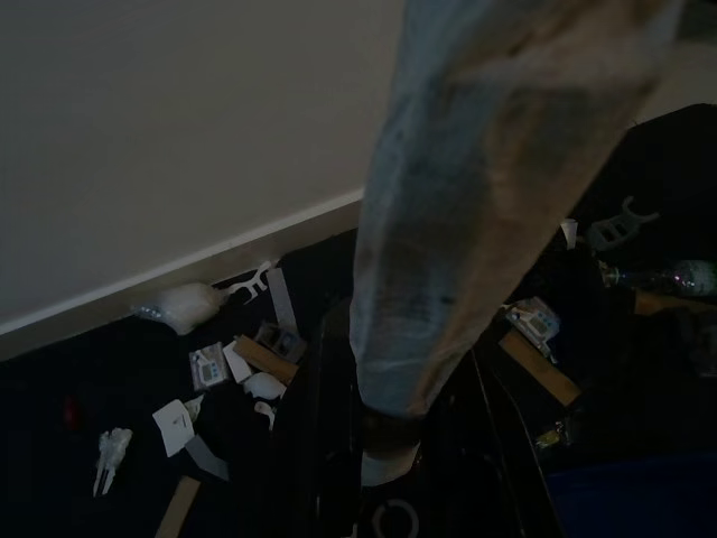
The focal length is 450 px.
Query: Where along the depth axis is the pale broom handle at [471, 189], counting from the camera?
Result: ~4.9cm
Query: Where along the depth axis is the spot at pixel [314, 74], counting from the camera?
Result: ~47.6cm
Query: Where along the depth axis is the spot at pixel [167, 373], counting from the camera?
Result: ~68.7cm
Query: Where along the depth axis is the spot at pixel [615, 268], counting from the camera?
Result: ~59.1cm
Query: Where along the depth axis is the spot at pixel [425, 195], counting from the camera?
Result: ~5.1cm
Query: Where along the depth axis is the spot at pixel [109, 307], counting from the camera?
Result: ~70.4cm
